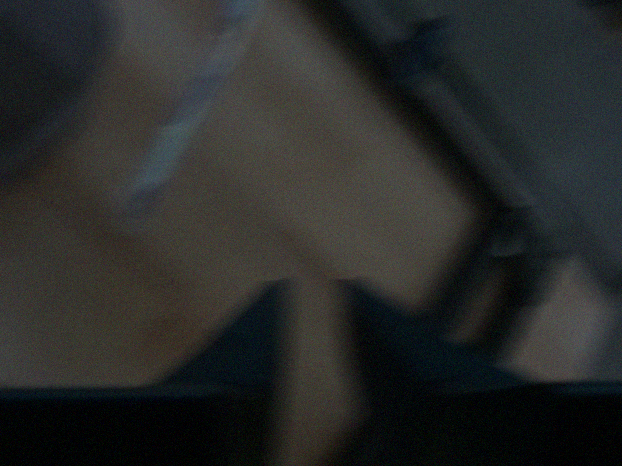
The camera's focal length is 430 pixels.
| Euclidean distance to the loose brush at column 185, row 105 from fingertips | 20.2 centimeters. |
